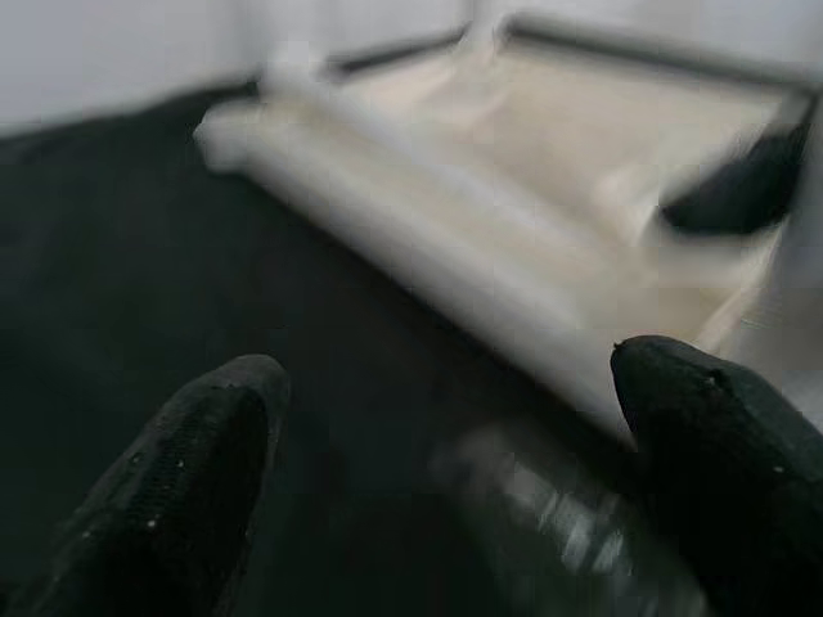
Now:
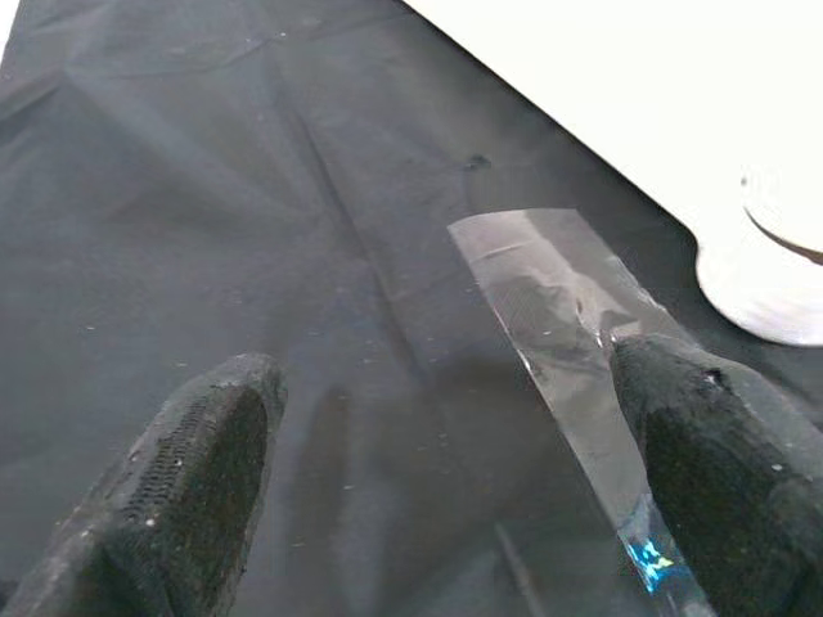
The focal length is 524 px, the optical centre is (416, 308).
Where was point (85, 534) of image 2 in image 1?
on the gripper
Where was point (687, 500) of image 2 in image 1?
on the gripper
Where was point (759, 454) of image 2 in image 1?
on the gripper
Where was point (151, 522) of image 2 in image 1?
on the gripper
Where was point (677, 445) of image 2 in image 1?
on the gripper
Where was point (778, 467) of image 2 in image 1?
on the gripper
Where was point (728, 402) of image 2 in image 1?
on the gripper
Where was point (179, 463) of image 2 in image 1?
on the gripper
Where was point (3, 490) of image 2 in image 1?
out of view
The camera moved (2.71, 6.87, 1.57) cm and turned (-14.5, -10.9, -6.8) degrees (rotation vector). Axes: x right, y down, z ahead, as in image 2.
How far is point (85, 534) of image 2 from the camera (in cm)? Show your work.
In image 1: it moves with the camera, so can't triangulate
Estimated depth ≈ 5.7 cm
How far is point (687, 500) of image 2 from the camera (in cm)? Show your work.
In image 1: it moves with the camera, so can't triangulate
Estimated depth ≈ 7.5 cm
